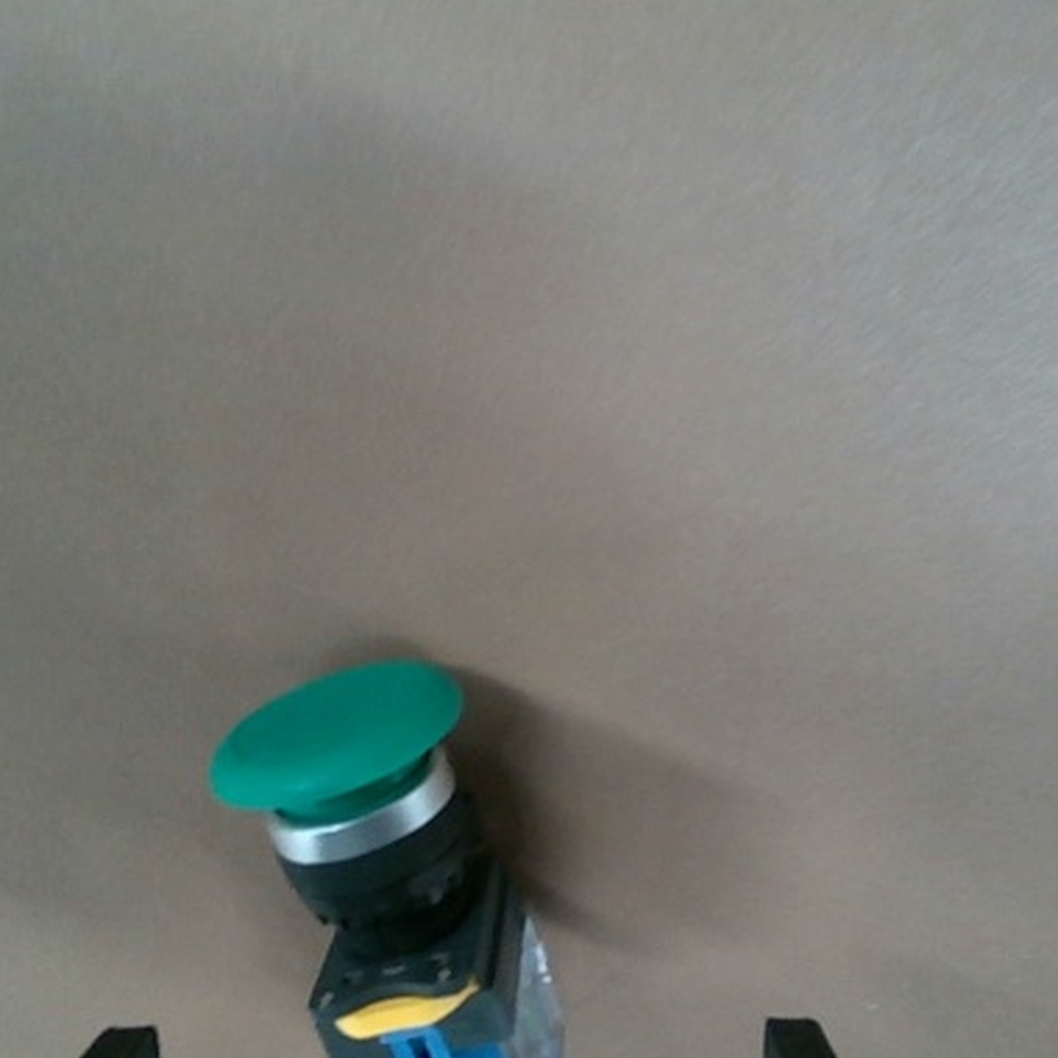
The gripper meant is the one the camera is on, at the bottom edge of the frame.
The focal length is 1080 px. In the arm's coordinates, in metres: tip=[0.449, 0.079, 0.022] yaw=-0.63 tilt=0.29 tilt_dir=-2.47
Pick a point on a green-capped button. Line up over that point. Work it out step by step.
Green-capped button: at (332, 750)
Where the gripper would land: (467, 1051)
Gap right in the image ≈ -0.018 m
Gap up in the image ≈ 0.048 m
Image right, in the arm's axes = (cos(yaw), sin(yaw)) = (cos(-0.63), sin(-0.63)) = (0.808, -0.589)
Image up, in the arm's axes = (-sin(yaw), cos(yaw)) = (0.589, 0.808)
Move = gap right · image right + gap up · image up = -0.018 · (0.808, -0.589) + 0.048 · (0.589, 0.808) = (0.014, 0.049) m
Target = tip + move = (0.449, 0.079) + (0.014, 0.049) = (0.463, 0.128) m
Length of the move = √(0.014² + 0.049²) = 0.051 m
Lined up before moving (within 0.02 m)? 0.051 ≥ 0.02, so no
